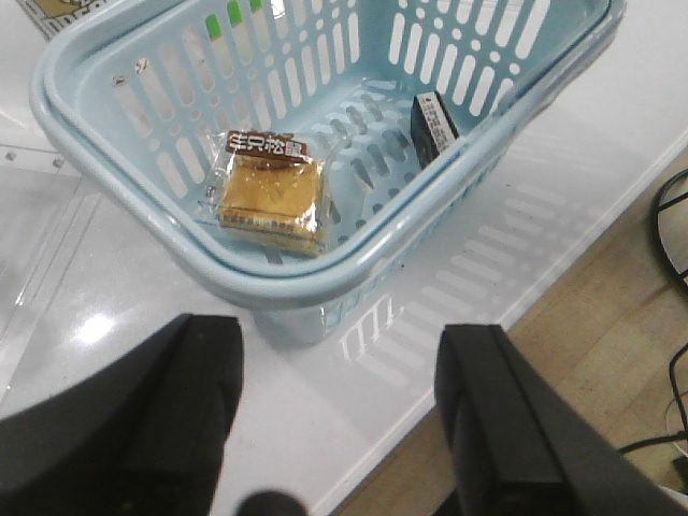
**Question:** Is it point (302, 106) or point (128, 74) that's closer to the camera?
**Answer:** point (128, 74)

**Question:** Could you check if point (125, 446) is closer to the camera than 2 inches?
**Answer:** no

**Question:** How far from the camera would you say point (518, 381) is?
**Answer:** about 3.6 inches

**Question:** For the log: distance between point (650, 281) and point (380, 219)?
**Answer:** about 48.8 inches

**Question:** Please report the distance between the lens and point (366, 73).
**Answer:** about 20.5 inches

**Question:** How far is point (380, 219) from where the picture was taken?
**Answer:** about 9.6 inches

